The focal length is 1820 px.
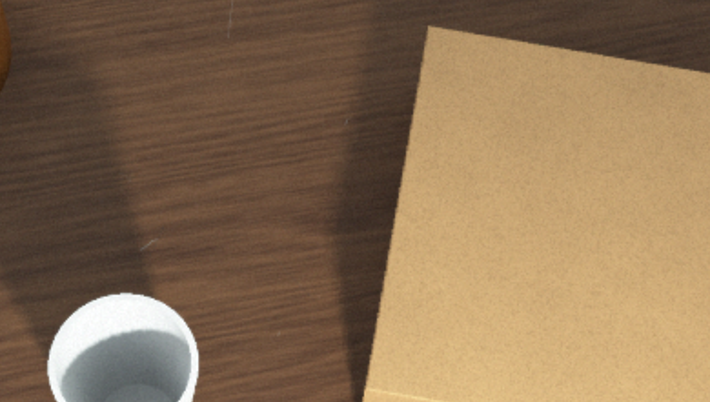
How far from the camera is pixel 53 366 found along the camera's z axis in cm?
78.8

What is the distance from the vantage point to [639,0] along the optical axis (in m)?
0.98

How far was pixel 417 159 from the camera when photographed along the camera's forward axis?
2.829 ft

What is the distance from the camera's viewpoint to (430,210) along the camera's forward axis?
852 millimetres

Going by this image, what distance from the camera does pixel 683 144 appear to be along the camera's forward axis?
872 mm

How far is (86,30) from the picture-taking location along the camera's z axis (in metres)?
0.96

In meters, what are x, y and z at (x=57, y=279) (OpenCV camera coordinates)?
(-0.149, 0.039, 0.908)

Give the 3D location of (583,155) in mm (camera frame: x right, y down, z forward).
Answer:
(109, -22, 867)

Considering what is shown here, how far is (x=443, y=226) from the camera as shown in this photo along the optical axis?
2.787 feet

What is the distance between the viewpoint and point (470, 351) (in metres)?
0.83

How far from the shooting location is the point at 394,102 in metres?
0.95
